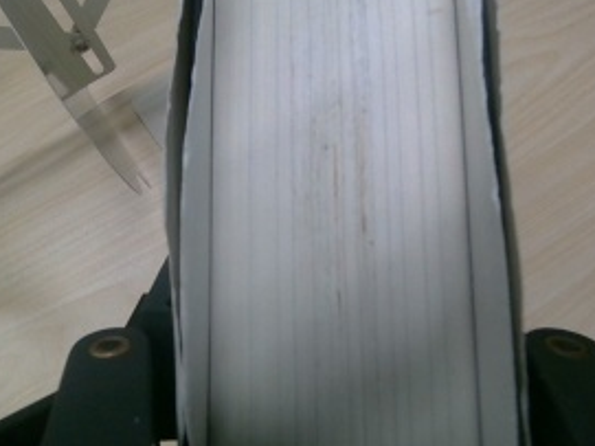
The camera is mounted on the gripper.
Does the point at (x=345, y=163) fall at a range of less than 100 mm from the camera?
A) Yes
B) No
A)
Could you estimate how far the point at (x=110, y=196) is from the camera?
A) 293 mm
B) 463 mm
A)
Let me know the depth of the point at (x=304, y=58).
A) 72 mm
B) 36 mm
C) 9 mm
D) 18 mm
A)
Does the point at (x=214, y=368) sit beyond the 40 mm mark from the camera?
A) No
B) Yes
B)
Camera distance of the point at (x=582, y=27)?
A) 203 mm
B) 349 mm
B)
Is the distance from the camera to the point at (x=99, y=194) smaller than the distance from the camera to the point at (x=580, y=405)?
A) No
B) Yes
A)
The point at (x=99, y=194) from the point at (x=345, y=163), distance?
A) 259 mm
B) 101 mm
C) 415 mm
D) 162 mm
A)
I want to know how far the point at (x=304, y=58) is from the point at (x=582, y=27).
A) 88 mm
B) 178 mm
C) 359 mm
C)
